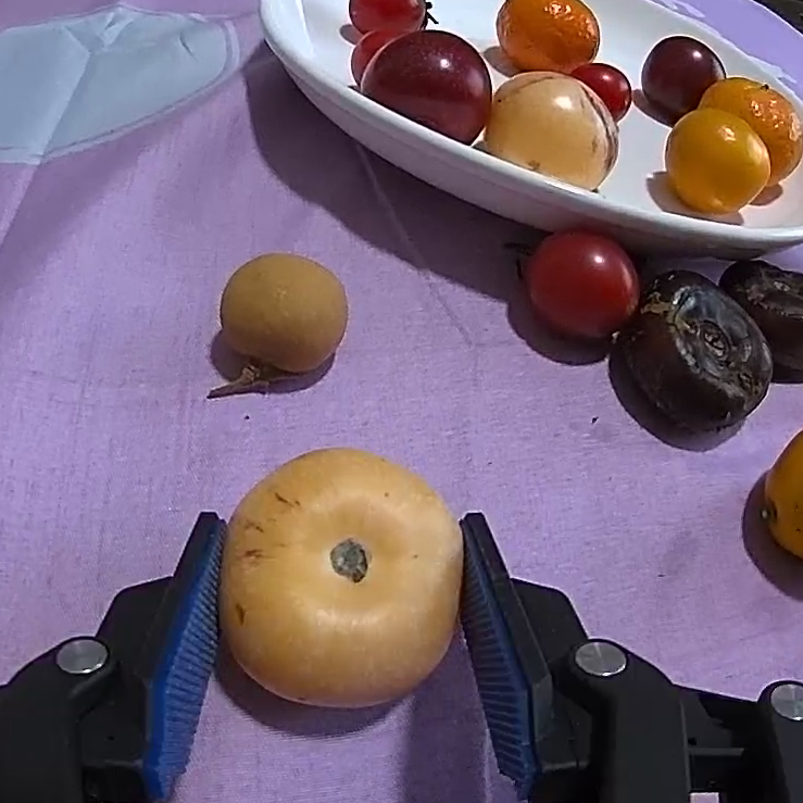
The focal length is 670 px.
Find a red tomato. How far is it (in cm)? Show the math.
Location: (585, 290)
Endpoints: (581, 230), (581, 339)
Size in the image = 339 - 230 = 109 px
True size: about 2.9 cm
Distance from the camera = focal length * true size / size in the image = 670 * 2.9 / 109 = 17.8 cm
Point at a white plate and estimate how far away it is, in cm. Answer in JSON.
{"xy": [451, 162], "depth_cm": 17.3}
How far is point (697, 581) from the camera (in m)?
0.135
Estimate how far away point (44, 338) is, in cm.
16.4
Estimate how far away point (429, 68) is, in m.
0.186
